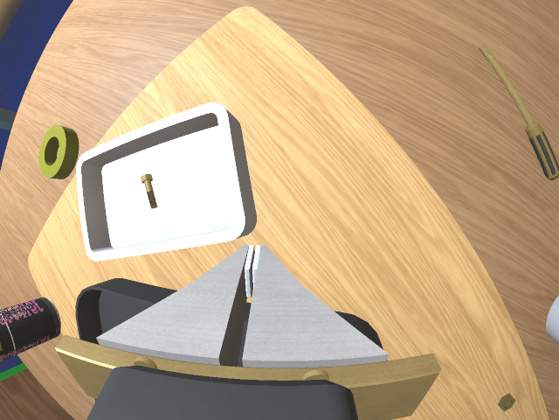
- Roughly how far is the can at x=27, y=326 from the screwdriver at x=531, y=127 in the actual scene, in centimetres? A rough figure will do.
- 52 cm
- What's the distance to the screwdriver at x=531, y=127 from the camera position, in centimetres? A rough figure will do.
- 15 cm
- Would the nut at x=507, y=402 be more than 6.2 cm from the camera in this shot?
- Yes
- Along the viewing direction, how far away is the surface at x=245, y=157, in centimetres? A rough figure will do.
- 20 cm
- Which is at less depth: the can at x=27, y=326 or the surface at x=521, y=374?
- The surface at x=521, y=374
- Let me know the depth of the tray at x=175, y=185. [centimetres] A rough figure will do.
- 21 cm
